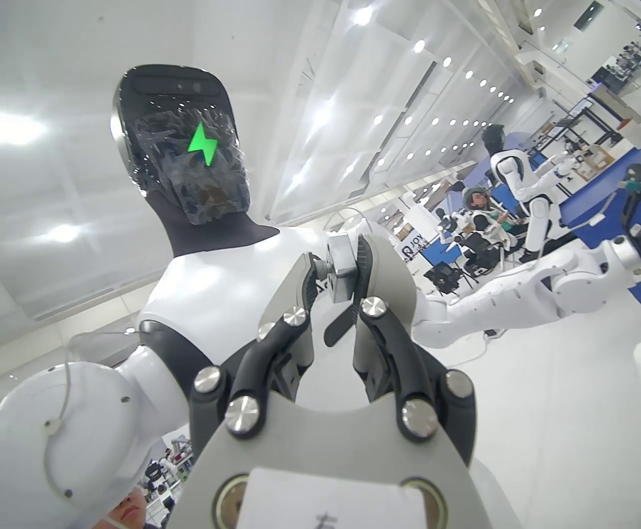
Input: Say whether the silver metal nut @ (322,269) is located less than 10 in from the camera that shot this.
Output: yes
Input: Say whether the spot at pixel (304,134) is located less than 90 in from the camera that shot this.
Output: no
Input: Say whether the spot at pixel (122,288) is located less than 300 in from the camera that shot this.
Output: yes
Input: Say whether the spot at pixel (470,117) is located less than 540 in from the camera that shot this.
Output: yes
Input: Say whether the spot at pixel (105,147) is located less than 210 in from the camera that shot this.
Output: yes
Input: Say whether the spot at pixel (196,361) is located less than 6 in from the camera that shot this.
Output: no
